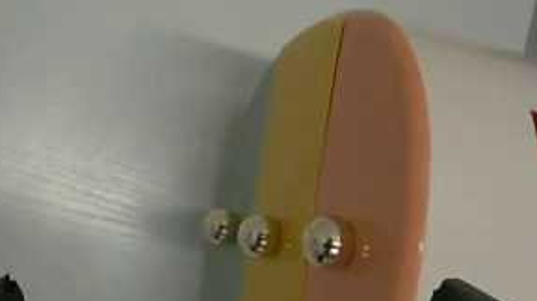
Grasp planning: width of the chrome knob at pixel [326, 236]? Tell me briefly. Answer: 20 millimeters wide.
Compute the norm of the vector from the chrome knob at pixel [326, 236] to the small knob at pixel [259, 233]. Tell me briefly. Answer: I get 72 millimeters.
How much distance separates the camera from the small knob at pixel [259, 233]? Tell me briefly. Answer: Close to 364 millimeters.
